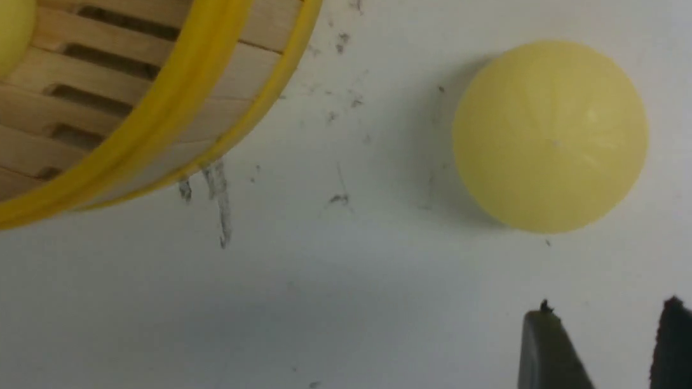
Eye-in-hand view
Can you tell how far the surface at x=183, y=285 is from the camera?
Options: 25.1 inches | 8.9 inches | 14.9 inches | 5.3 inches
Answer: 8.9 inches
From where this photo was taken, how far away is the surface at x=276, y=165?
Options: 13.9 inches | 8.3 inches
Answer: 8.3 inches
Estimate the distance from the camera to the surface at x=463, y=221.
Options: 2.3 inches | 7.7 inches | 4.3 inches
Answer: 7.7 inches
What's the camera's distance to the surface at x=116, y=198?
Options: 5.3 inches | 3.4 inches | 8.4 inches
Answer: 8.4 inches
